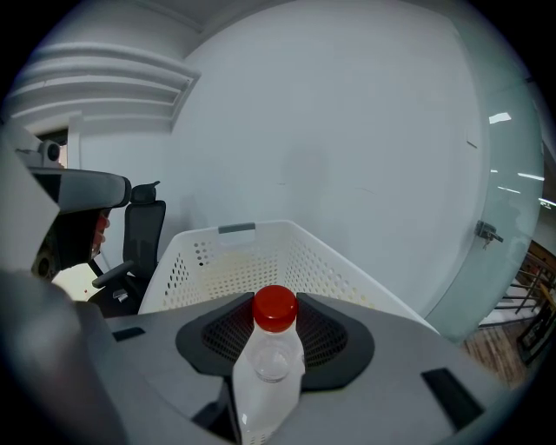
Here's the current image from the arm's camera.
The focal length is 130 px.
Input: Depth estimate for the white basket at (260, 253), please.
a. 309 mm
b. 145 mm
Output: a
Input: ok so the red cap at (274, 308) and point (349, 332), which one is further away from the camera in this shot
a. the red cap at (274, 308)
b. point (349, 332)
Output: a
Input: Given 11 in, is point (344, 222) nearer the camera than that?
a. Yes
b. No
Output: b
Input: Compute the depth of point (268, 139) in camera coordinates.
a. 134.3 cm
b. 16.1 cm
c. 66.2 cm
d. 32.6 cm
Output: c
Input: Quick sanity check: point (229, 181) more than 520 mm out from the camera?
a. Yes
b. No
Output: a
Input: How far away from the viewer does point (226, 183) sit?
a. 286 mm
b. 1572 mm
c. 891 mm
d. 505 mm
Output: c
